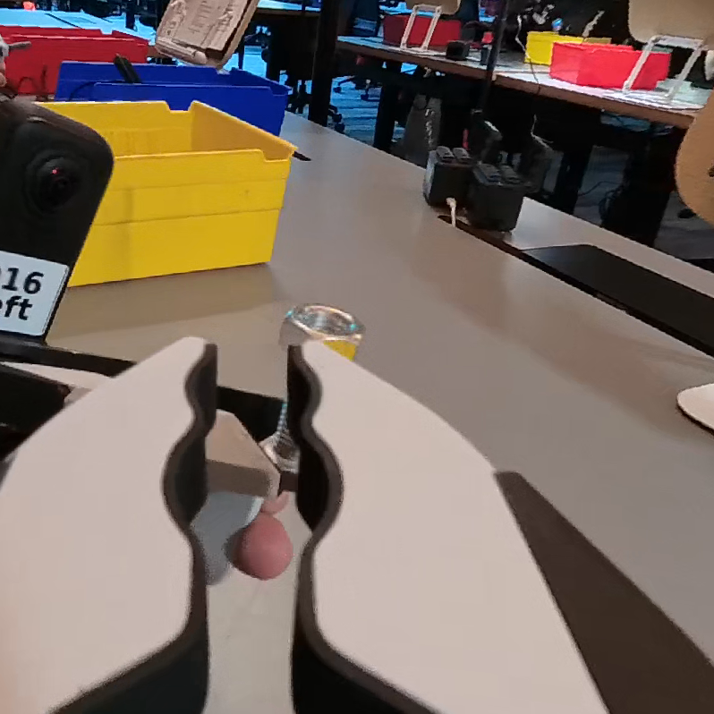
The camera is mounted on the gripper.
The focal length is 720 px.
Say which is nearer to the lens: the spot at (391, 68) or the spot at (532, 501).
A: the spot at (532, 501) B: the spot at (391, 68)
A
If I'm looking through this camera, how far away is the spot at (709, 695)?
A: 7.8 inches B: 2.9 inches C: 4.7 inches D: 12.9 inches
B
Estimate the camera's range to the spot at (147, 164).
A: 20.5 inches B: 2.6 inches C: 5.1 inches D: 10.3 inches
A
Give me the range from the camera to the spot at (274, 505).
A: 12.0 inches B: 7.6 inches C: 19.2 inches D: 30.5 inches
A
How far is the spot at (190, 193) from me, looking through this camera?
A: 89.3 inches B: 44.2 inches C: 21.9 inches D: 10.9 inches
C
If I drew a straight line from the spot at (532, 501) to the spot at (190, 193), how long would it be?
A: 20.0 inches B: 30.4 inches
A
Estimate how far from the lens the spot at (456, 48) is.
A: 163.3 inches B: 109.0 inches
B
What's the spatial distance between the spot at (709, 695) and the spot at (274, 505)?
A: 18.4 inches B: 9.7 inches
B
